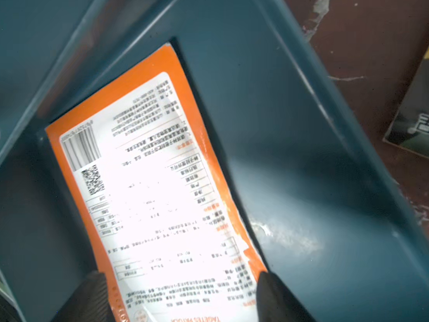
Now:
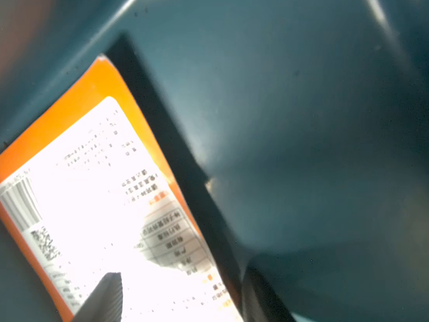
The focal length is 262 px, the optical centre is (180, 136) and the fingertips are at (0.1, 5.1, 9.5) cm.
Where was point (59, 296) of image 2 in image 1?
[93, 226]
